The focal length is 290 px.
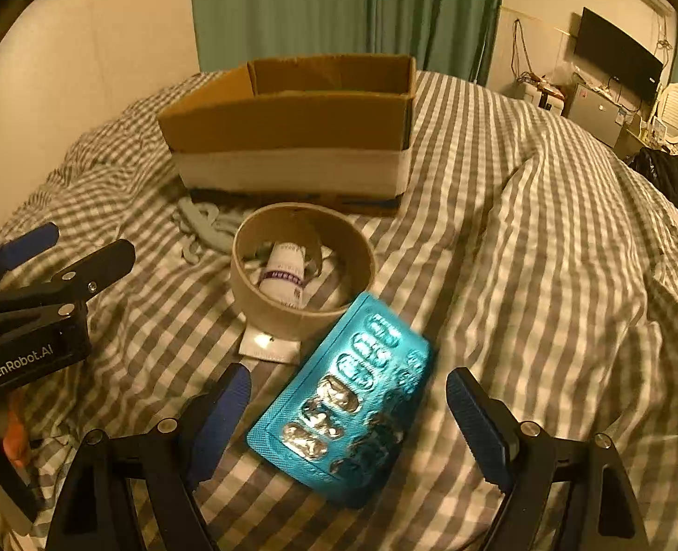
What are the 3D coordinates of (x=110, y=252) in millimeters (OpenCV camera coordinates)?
(-109, -12, 104)

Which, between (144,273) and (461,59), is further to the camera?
(461,59)

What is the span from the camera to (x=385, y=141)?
0.605 ft

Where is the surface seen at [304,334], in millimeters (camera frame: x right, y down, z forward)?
(-18, 31, 148)

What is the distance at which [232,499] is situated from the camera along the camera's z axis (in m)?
0.10

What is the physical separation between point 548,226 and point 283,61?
1.174 ft

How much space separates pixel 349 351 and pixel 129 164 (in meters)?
0.48

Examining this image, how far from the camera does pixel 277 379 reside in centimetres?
14.3

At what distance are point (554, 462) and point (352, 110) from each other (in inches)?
8.10

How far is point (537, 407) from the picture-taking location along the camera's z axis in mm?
123

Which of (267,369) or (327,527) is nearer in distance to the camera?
(327,527)

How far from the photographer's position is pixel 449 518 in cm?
9.6

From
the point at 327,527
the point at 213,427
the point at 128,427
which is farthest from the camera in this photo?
the point at 128,427

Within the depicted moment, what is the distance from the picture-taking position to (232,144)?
202 mm

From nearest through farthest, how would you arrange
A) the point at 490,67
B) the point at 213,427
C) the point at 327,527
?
the point at 213,427
the point at 327,527
the point at 490,67

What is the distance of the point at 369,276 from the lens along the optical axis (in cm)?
16.3

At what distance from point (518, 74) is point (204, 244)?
88.82 inches

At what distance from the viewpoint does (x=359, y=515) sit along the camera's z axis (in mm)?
102

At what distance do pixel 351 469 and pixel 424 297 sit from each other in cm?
11.9

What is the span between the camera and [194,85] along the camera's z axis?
0.56 m

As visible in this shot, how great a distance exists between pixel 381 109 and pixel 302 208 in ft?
0.28

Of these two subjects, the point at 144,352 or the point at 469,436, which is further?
the point at 144,352

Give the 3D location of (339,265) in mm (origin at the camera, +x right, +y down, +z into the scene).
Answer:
(0, -7, 196)
